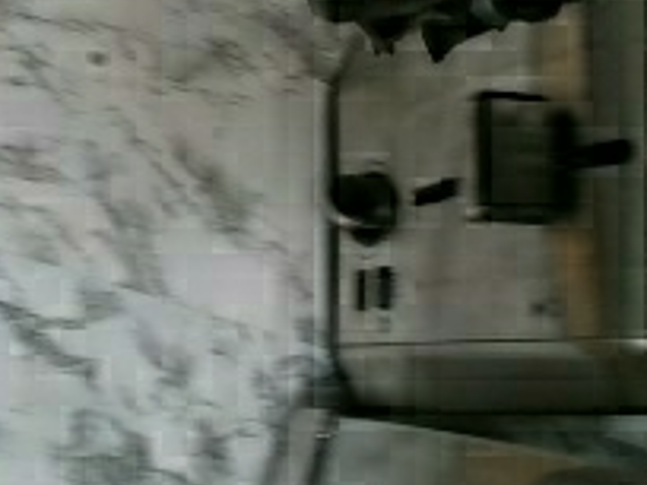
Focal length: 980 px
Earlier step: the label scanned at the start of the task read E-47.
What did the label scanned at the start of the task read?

The label read E-47.

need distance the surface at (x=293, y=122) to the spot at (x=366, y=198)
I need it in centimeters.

7.4 cm

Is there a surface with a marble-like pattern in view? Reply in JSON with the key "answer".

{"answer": "yes"}

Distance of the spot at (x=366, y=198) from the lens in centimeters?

37.3 cm

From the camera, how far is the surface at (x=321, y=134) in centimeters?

43.7 cm

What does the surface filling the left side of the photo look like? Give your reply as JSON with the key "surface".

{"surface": "white or pale grey with darker grey marble-like veining"}

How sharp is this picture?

It is quite blurry, with blocky, low-resolution detail.

